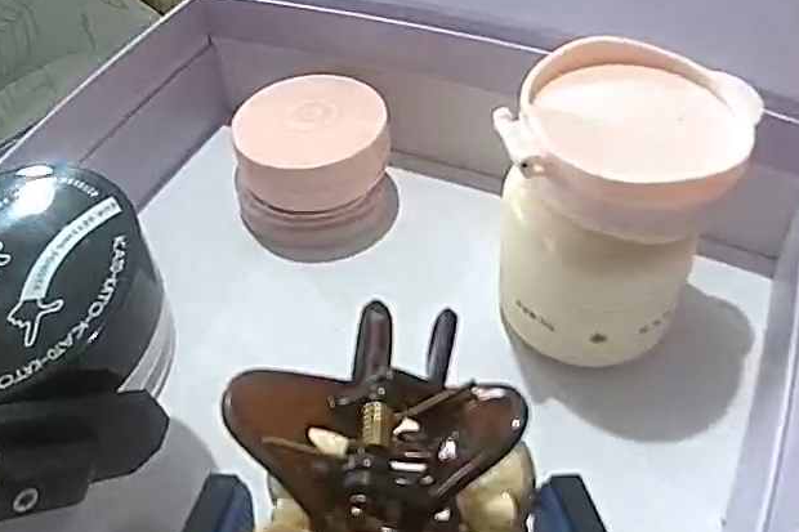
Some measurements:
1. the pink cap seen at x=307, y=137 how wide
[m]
0.047 metres wide.
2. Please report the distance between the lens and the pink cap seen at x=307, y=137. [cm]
Roughly 24.3 centimetres.
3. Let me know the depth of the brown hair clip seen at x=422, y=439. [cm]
11.4 centimetres.
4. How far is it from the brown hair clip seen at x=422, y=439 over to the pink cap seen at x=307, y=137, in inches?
Just about 5.9 inches.
